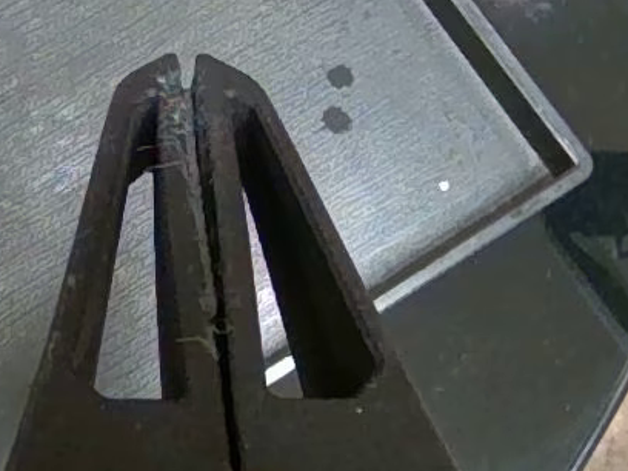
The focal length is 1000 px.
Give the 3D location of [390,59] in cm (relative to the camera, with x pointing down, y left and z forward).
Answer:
(-4.9, -2.0, 28.6)

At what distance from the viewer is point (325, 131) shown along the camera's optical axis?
280 mm

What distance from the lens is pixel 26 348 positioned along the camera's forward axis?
259mm

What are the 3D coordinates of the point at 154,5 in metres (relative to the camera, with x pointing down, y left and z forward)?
(-0.064, 0.045, 0.277)

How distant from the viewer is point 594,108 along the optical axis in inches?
11.86

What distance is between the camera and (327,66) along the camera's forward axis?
28.3 centimetres

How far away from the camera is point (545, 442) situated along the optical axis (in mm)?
284

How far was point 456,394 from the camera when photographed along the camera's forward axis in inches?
11.08

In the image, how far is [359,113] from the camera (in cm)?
28.3

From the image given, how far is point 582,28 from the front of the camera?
0.304 meters

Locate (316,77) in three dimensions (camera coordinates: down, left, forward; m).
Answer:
(-0.043, 0.000, 0.282)

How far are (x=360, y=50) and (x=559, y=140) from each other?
57 mm

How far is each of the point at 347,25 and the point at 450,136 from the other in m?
0.041

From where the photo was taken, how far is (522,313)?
28.8 cm
